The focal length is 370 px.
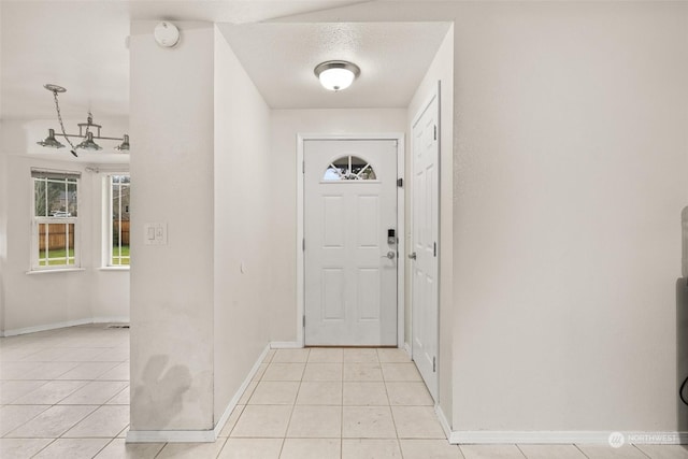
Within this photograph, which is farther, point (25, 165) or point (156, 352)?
point (25, 165)

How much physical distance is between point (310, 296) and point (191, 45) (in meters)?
2.33

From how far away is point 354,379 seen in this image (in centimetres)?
282

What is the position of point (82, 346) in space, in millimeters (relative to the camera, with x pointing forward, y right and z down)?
(3717, -2628, 1177)

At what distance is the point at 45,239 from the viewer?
14.5ft

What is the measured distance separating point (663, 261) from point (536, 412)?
3.51 ft

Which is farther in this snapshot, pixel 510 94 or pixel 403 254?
pixel 403 254

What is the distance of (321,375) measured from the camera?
9.54 ft

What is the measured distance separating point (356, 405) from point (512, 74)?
2.20 m

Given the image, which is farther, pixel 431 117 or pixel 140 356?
pixel 431 117

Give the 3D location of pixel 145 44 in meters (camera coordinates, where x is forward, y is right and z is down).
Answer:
(2.03, -1.09, -1.01)

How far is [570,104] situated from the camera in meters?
2.00

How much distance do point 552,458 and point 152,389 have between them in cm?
213

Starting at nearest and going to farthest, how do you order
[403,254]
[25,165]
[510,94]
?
[510,94] < [403,254] < [25,165]

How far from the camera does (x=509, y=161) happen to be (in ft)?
6.56

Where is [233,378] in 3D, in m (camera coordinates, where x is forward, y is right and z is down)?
(2.41, -0.72, 0.97)

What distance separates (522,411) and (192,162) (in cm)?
225

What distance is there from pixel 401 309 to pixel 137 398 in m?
2.27

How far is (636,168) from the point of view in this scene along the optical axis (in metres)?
2.00

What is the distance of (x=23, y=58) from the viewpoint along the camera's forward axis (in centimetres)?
267

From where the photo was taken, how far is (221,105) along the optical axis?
85.6 inches

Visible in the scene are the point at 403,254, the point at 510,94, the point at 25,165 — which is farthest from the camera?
the point at 25,165

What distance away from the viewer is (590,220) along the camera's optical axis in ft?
6.58
